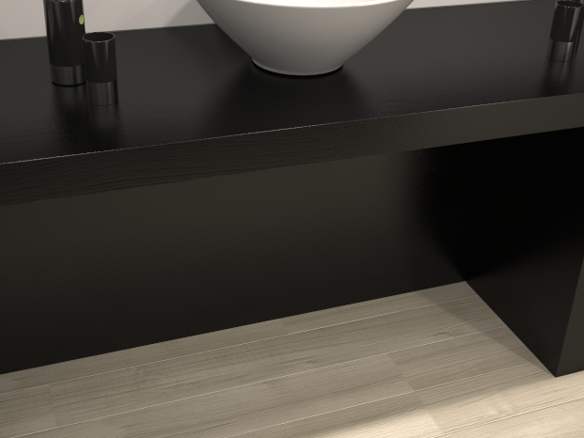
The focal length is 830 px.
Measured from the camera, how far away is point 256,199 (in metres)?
2.23

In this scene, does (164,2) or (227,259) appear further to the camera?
(227,259)

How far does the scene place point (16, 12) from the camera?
1944 millimetres

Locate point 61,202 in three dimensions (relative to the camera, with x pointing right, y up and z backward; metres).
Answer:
(-0.56, 0.04, -2.03)

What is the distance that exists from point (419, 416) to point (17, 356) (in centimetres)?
105

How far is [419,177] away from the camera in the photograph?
2385mm

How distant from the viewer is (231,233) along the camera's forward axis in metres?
2.25

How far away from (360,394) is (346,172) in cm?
59

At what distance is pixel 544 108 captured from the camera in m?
1.80

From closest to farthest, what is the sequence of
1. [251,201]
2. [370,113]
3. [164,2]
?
[370,113]
[164,2]
[251,201]

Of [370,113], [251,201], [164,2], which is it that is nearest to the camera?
[370,113]

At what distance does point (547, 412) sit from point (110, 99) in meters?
1.36

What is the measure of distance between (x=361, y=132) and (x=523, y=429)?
94 cm

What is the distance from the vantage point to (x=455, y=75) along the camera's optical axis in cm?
187

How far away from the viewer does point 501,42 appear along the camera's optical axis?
208cm

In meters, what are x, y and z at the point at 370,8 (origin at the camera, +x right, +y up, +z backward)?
(0.15, 0.41, -1.61)

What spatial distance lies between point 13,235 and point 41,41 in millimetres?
472

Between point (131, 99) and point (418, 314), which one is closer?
point (131, 99)

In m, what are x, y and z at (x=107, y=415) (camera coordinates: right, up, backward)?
(-0.46, -0.49, -2.11)

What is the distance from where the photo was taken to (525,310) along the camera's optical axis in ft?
7.78

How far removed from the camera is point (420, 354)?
2349 mm

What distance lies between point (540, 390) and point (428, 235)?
0.55m
